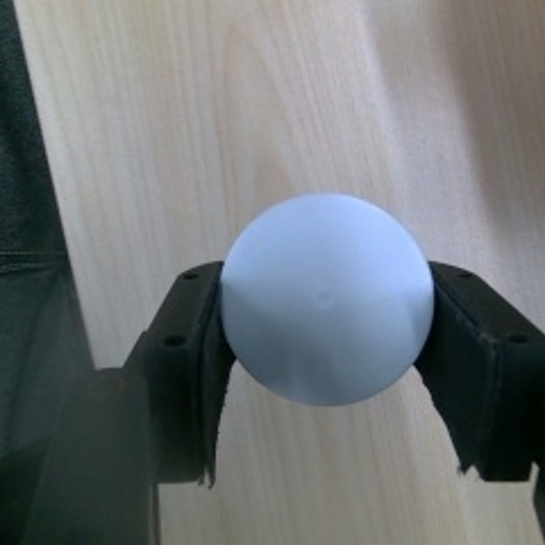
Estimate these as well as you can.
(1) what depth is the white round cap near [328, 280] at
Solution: 8.2 centimetres
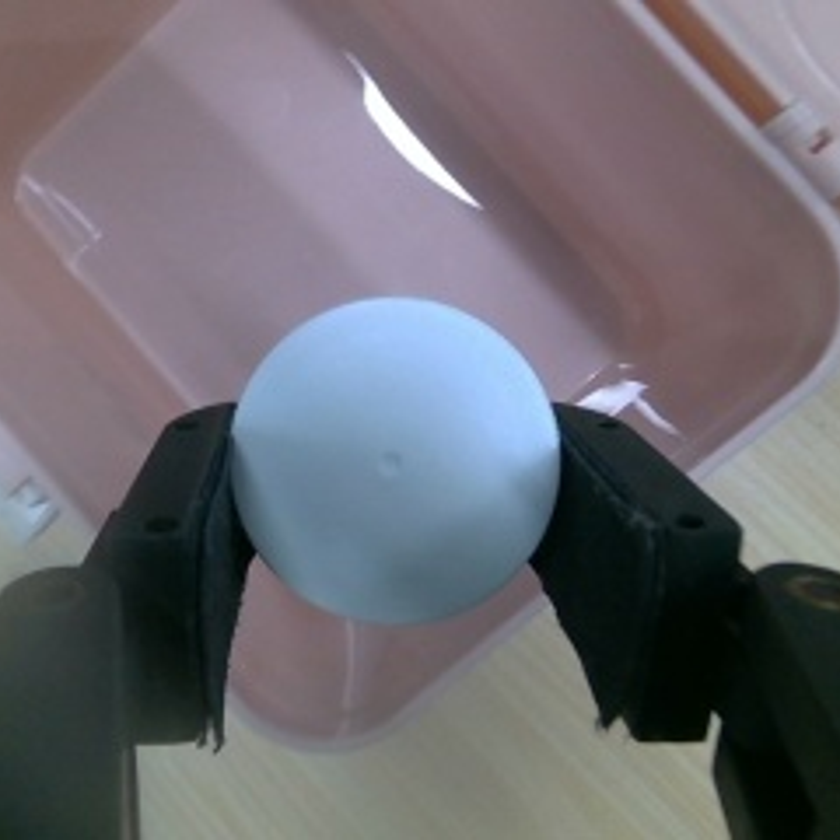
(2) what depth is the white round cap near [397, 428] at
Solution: 8.3 centimetres
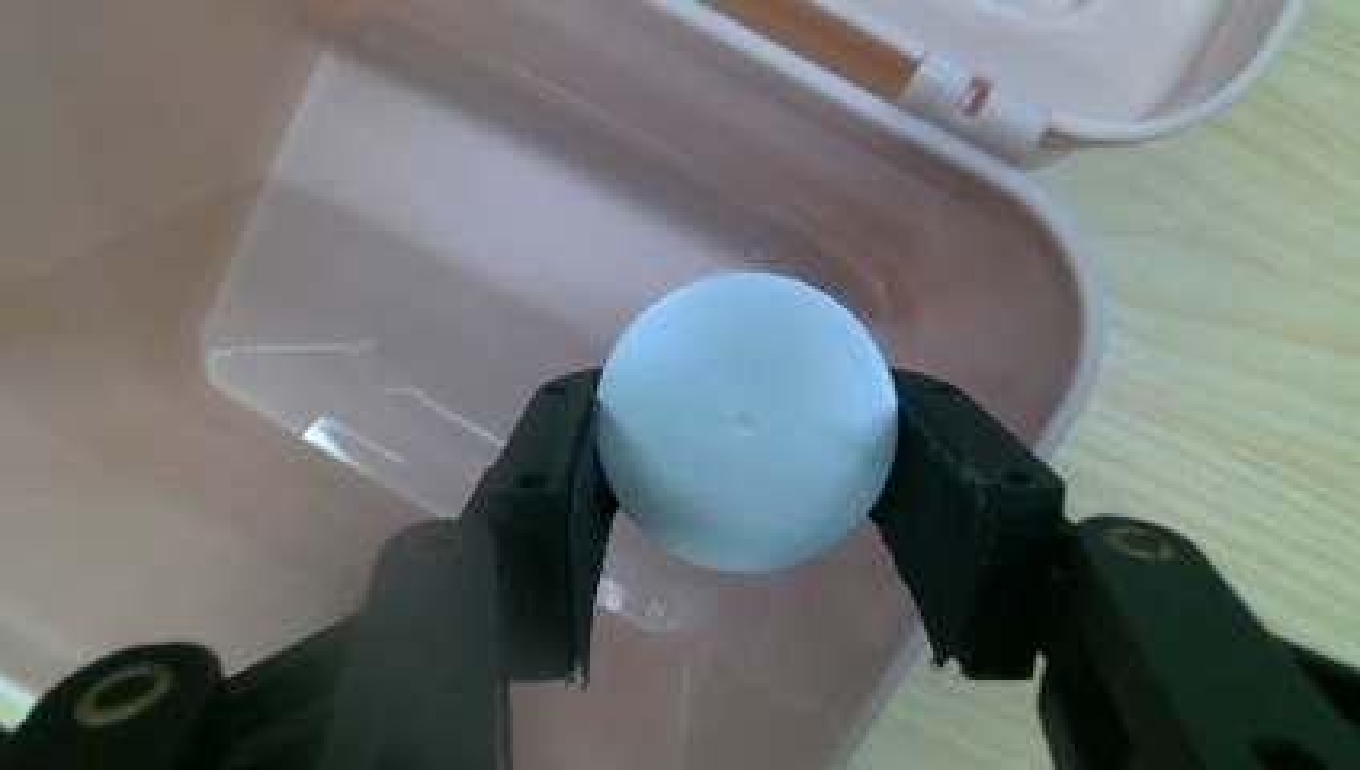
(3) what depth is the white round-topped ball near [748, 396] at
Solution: 8.3 centimetres
